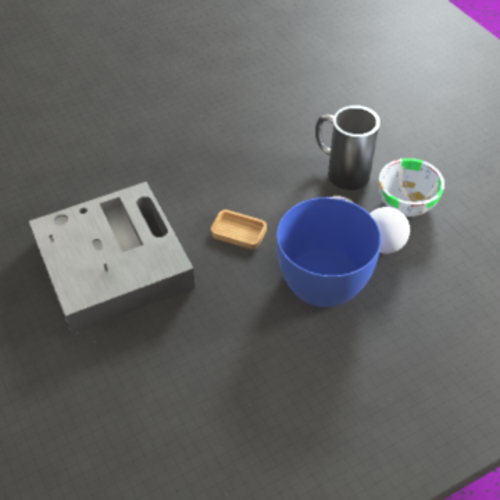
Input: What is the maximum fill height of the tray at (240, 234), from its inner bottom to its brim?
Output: 0.8 centimetres
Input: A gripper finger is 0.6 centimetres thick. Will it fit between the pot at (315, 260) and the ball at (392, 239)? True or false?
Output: true
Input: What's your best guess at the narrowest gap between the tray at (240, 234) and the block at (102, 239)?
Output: 6.1 centimetres
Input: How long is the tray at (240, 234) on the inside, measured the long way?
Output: 6.9 centimetres
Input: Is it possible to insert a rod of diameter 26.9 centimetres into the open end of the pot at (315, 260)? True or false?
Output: false
